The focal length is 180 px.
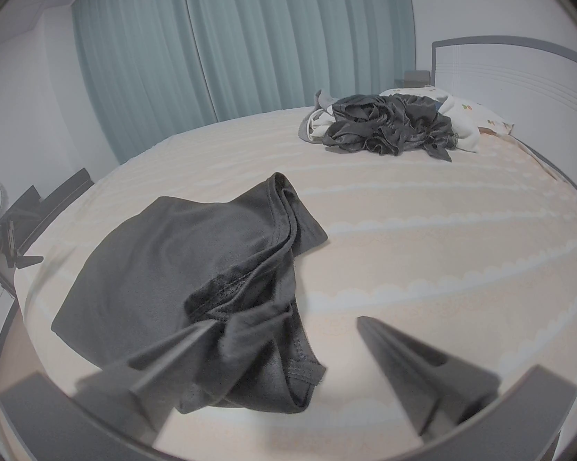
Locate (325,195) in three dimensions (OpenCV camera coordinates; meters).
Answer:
(0.048, -0.044, 0.225)

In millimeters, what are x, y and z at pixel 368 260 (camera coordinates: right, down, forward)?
(69, 26, 147)

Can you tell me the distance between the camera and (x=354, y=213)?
0.193 metres

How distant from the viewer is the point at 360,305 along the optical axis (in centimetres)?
12.0

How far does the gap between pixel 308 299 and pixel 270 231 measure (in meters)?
0.067

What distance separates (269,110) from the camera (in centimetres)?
132.8

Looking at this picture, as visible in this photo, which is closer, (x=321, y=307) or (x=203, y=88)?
(x=321, y=307)

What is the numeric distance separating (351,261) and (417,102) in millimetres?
403

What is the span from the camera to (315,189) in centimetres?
23.7

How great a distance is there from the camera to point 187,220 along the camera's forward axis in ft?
0.586

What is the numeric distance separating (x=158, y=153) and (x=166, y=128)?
1.148m

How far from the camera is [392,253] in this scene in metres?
0.148

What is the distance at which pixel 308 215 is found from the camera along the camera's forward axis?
17.4 centimetres

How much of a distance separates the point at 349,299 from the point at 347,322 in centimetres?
1.8

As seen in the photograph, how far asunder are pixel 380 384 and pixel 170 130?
217.1 centimetres

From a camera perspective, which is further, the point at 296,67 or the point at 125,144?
the point at 125,144

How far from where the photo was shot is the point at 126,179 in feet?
1.666

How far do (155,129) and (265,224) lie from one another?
2.153m

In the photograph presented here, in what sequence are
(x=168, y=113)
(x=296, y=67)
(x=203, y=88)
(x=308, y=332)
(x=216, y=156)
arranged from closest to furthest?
1. (x=308, y=332)
2. (x=216, y=156)
3. (x=296, y=67)
4. (x=203, y=88)
5. (x=168, y=113)

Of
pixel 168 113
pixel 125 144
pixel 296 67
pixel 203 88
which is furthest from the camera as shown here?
pixel 125 144

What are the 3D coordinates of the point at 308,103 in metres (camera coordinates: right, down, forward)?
(0.166, -1.020, 1.268)

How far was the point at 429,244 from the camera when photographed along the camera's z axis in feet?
0.480

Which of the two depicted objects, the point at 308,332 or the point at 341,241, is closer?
the point at 308,332
